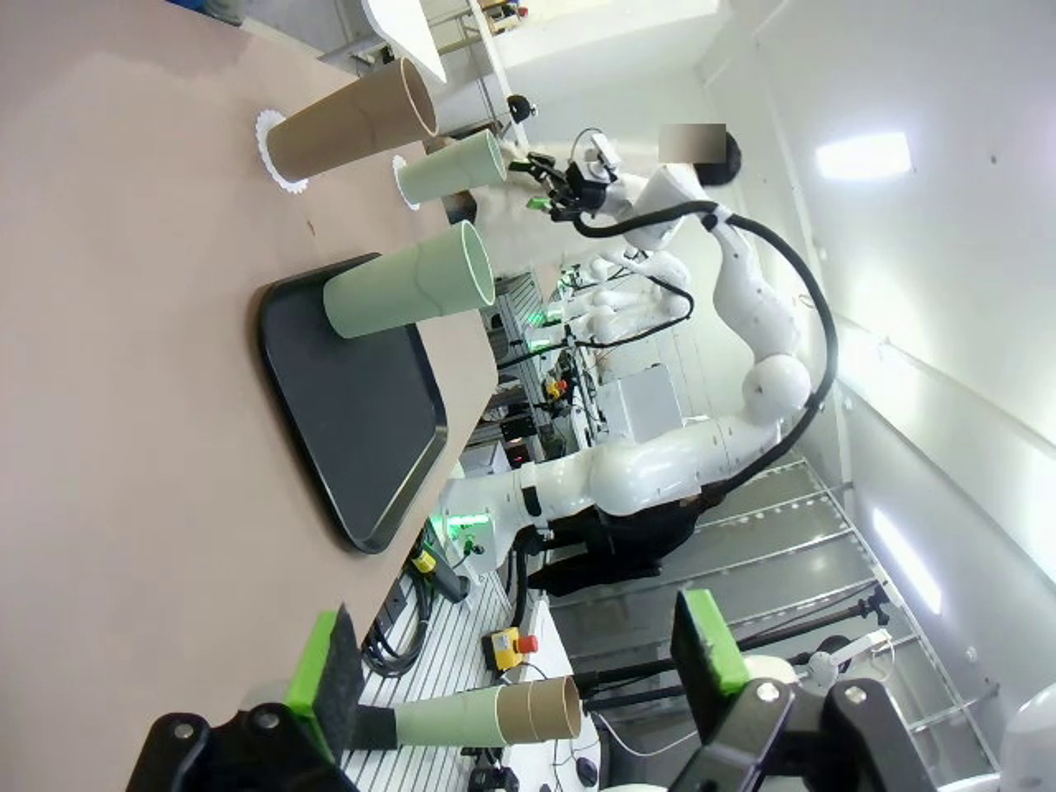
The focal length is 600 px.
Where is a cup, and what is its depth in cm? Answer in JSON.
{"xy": [438, 276], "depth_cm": 53.4}
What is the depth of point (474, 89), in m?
3.644
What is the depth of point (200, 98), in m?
0.420
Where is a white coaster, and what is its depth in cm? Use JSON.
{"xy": [269, 119], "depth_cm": 53.3}
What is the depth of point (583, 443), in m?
2.636
